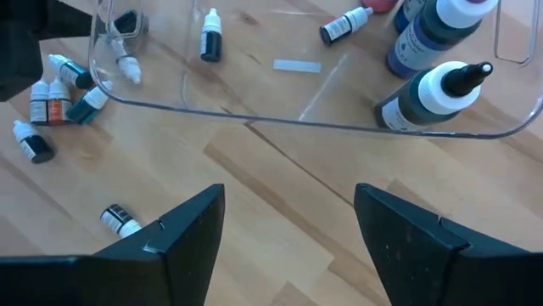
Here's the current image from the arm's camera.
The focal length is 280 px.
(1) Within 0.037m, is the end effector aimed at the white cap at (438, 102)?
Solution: No
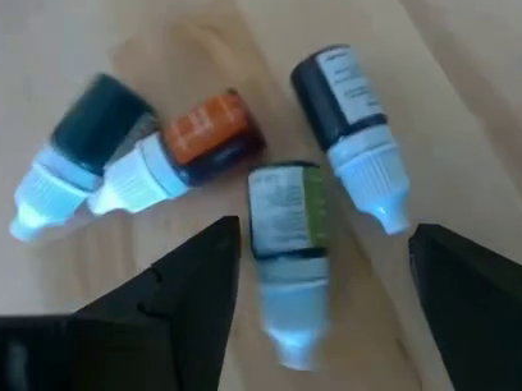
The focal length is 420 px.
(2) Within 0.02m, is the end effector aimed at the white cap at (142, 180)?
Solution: No
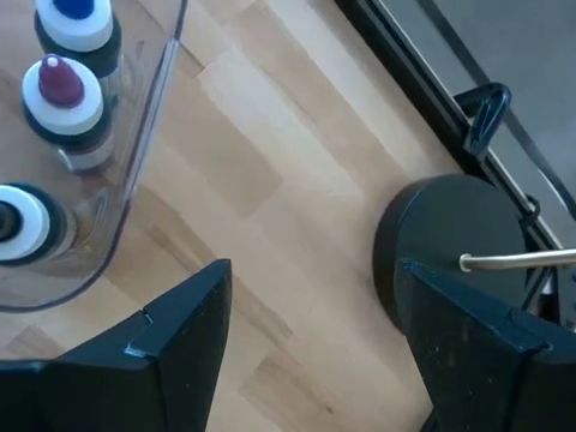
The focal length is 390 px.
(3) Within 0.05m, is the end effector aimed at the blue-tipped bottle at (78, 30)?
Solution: No
